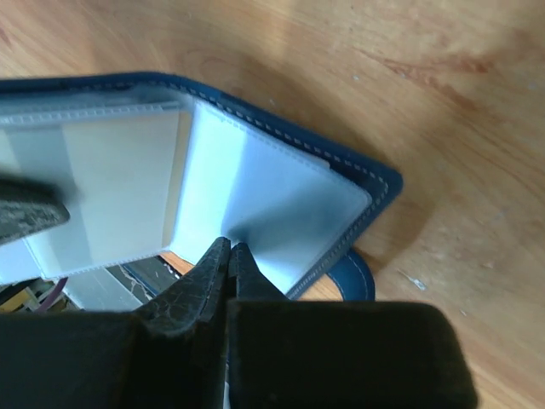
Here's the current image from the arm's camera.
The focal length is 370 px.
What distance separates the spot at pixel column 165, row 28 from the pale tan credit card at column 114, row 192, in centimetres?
Measured point to point, the spot at pixel column 165, row 28 and the pale tan credit card at column 114, row 192 are 6.2 centimetres apart.
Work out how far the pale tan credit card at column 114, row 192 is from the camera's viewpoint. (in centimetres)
The camera sees the pale tan credit card at column 114, row 192 at a depth of 12.1 centimetres.
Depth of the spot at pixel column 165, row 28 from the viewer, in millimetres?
From the lens, the spot at pixel column 165, row 28 is about 128 millimetres away.
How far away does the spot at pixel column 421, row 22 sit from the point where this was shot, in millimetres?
The spot at pixel column 421, row 22 sits 80 millimetres from the camera.
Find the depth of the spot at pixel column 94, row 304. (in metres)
Measured from the camera, the spot at pixel column 94, row 304 is 0.585 metres away.
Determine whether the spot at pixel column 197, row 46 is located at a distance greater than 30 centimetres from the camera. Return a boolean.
False
